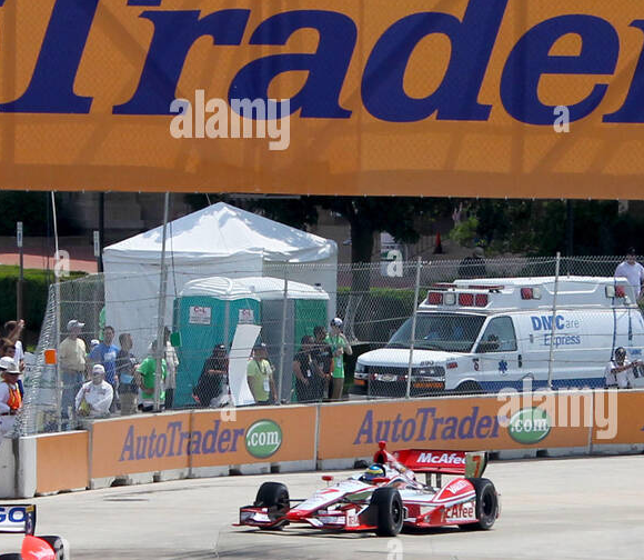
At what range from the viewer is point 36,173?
15.5 m

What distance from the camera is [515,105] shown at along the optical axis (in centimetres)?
1565

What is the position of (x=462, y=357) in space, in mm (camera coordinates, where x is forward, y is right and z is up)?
(30467, 2029, -1112)

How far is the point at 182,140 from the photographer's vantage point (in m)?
15.5

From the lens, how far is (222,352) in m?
27.9

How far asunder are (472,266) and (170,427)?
229 inches

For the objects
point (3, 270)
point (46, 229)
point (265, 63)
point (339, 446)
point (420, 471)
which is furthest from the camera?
point (46, 229)

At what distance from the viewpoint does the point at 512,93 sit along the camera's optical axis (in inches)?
616

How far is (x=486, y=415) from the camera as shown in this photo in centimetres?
3010

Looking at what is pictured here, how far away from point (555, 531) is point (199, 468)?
6.87m

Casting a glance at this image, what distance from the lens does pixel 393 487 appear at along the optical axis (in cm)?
2161

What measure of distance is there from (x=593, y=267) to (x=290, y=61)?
19801 mm

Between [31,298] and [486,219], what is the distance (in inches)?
405

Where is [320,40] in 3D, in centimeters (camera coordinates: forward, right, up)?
(1553, -1, 178)

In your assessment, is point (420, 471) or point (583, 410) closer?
point (420, 471)

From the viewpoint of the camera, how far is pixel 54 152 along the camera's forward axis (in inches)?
610

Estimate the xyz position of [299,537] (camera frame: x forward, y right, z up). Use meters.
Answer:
(21.28, -0.23, -2.59)

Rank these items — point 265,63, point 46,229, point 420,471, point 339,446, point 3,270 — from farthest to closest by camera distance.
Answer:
point 46,229, point 3,270, point 339,446, point 420,471, point 265,63

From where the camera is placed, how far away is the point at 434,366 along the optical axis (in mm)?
30109

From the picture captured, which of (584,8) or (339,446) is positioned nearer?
(584,8)

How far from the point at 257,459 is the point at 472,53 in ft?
44.7

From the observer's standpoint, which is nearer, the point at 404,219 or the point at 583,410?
the point at 583,410

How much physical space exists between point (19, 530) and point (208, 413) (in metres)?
10.8
